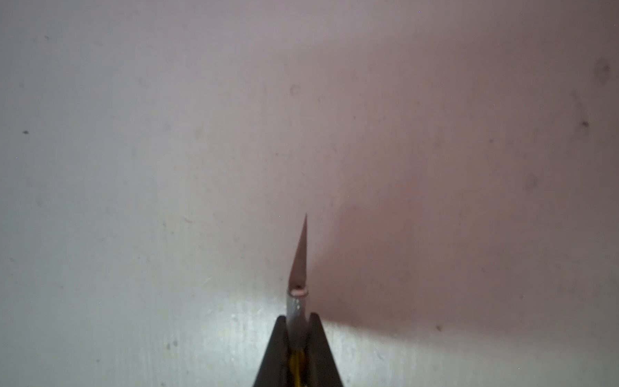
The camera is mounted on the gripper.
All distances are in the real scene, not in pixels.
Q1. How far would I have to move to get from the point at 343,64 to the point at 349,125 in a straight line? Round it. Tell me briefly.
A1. Looks like 2 cm.

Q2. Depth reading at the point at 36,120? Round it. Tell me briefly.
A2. 13 cm or so.

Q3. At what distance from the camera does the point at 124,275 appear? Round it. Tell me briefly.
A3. Looks like 12 cm.

